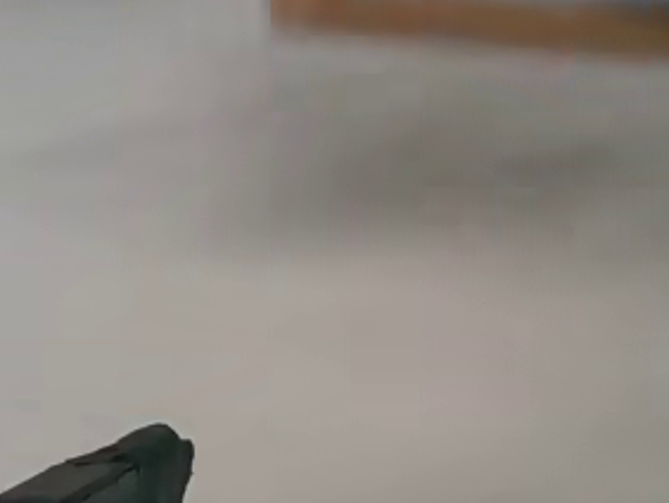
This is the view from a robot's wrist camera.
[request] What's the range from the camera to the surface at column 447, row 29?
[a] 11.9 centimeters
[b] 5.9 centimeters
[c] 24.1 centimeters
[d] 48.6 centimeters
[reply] [c] 24.1 centimeters
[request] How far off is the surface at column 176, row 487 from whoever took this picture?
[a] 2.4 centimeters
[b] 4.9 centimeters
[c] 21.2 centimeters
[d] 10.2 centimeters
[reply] [d] 10.2 centimeters
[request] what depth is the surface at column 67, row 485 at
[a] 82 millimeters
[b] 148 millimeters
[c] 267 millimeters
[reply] [a] 82 millimeters
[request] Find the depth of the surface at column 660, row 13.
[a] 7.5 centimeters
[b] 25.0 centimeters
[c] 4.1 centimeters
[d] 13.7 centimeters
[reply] [b] 25.0 centimeters
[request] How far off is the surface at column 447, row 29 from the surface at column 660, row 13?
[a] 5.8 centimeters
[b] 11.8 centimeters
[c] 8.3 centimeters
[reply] [a] 5.8 centimeters
